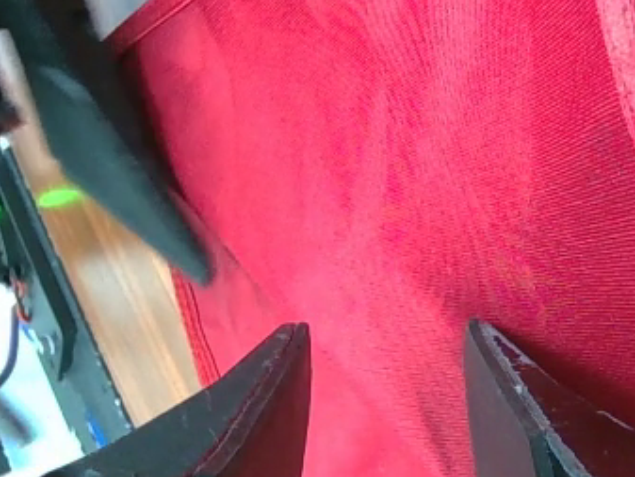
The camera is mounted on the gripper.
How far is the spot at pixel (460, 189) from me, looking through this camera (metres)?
0.14 metres
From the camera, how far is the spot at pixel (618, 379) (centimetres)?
12 centimetres
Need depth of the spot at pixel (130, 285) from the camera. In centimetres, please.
35 centimetres
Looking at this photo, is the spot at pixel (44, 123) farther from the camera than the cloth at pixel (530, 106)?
Yes
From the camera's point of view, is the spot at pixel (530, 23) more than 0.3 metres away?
No
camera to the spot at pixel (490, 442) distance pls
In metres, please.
0.11 metres
